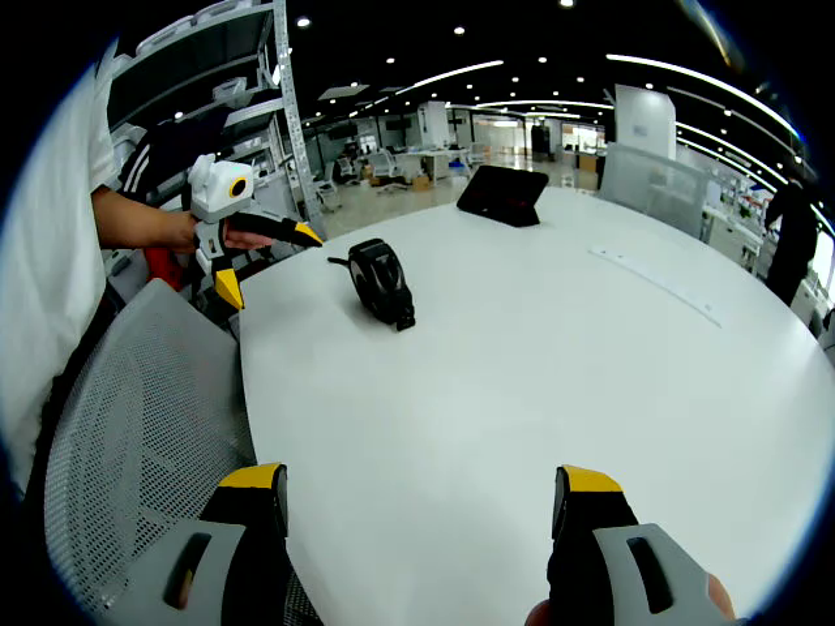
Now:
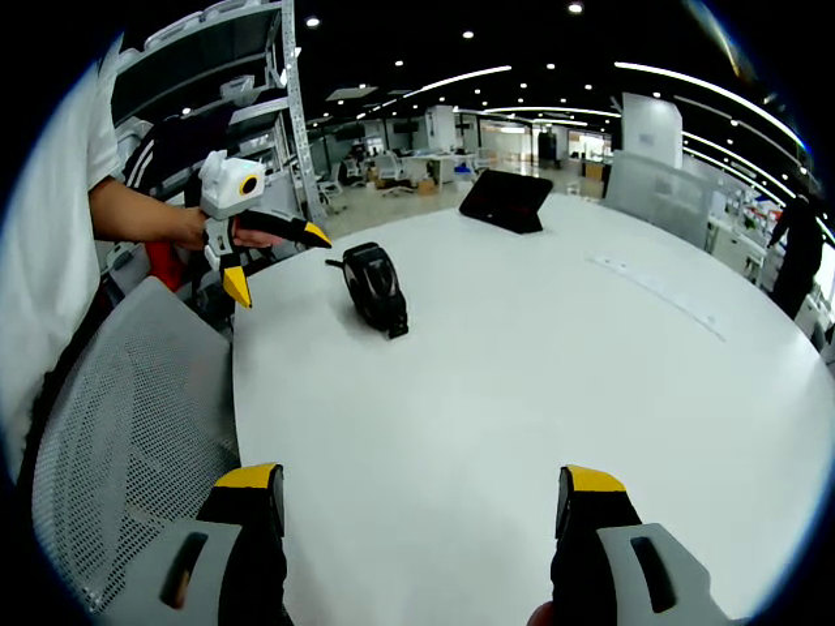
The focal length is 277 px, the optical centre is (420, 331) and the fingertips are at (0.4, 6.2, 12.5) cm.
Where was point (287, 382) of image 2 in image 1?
[297, 378]
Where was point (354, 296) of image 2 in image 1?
[360, 292]
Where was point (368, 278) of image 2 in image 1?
[375, 273]
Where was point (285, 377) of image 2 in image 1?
[294, 373]
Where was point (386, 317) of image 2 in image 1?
[393, 311]
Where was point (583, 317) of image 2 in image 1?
[583, 307]
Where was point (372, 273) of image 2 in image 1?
[379, 268]
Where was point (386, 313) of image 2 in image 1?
[393, 307]
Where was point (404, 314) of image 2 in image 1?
[411, 307]
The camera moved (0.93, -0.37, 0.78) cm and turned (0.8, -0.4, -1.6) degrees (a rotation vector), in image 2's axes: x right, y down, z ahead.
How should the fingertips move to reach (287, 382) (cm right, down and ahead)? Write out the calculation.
In image 1: (297, 378)
Lens distortion: too large to triangulate
Depth by eye ~ 25.4 cm
Right of the camera ~ -13.5 cm
Down from the camera ~ 5.2 cm
Offset = (right, down, depth) - fingertips = (-13.5, 5.2, 25.4) - (0.4, 6.2, 12.5) = (-13.9, -1.0, 12.9) cm
Would closing now pinch that exact spot? no
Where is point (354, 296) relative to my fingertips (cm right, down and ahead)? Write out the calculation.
In image 1: (360, 292)
Lens distortion: small
With the camera's turn undone = (360, 292) rotated by (-0.8, 0.4, 1.6) degrees = (363, 294)
Disparity in x = 363 - 354 = 9 px, too small to triangulate
Depth by eye ~ 32.4 cm
Right of the camera ~ -8.0 cm
Down from the camera ~ -4.2 cm
Offset = (right, down, depth) - fingertips = (-8.0, -4.2, 32.4) - (0.4, 6.2, 12.5) = (-8.4, -10.4, 19.9) cm
Would closing now pinch that exact spot? no
